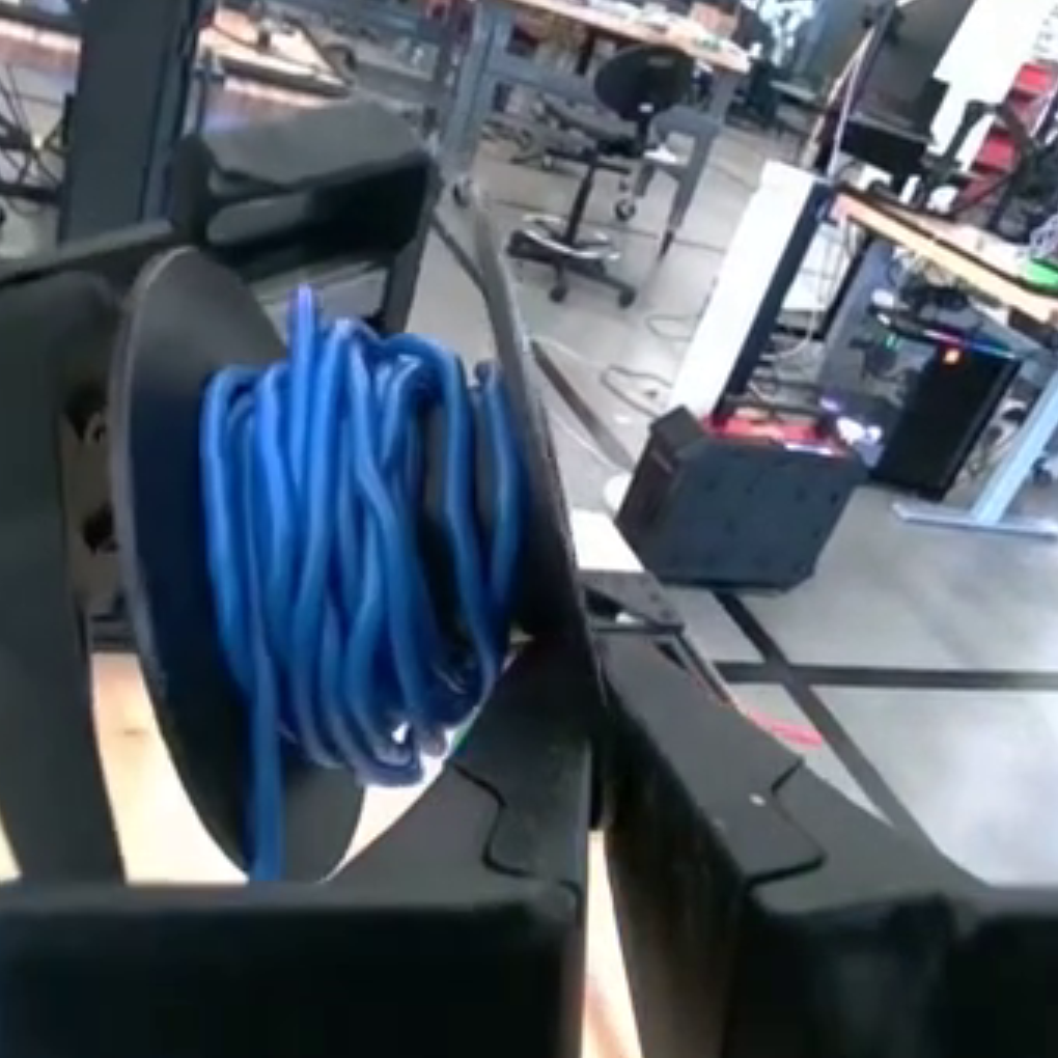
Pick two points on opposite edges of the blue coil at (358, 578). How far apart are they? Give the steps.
Physical size: about 3.1 cm
Endpoints: (214, 590), (517, 565)
Size in pixels = sqrt((517 - 214)^2 + (590 - 565)^2) = 304 px
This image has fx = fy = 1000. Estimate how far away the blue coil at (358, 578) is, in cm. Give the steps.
Depth = focal length * physical size / size in pixels = 1000 * 3.1 / 304 = 10.2 cm
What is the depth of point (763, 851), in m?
0.061
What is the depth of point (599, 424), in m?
2.962
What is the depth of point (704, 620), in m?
2.222
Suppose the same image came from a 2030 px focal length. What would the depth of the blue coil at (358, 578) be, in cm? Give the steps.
Depth = focal length * physical size / size in pixels = 2030 * 3.1 / 304 = 20.7 cm
